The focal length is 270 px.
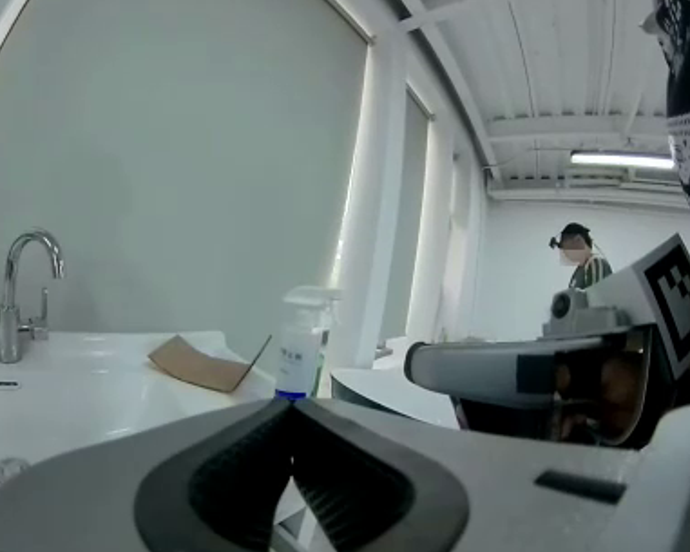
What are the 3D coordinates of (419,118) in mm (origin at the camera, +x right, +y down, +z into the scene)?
(743, -1466, 2361)

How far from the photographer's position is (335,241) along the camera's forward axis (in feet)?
4.88

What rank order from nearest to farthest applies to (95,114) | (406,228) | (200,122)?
(95,114) < (200,122) < (406,228)

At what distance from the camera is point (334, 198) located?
1.44m

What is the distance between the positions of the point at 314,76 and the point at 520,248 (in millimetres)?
3294

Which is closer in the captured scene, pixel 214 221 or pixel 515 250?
pixel 214 221

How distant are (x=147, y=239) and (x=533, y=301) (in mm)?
3927

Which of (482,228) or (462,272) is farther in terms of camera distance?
(482,228)

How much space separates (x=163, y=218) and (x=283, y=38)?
1.06 meters

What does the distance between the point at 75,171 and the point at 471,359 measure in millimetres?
878

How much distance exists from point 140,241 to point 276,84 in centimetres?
90.1

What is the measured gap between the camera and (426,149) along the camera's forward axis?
2495 millimetres

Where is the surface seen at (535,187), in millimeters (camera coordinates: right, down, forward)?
(2649, -1175, 3385)

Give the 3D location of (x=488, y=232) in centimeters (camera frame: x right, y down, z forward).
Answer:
(194.2, -56.9, 355.6)

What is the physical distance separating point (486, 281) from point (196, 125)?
3.66 m

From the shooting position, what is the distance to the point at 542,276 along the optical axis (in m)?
3.19

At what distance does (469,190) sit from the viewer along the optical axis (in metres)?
2.98

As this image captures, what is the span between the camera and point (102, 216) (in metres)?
0.54

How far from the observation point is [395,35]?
1617mm

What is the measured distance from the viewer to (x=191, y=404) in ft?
1.42

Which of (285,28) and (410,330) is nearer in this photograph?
(285,28)

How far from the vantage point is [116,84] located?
1.646ft

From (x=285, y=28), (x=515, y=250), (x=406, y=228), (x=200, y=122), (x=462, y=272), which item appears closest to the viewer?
(x=200, y=122)
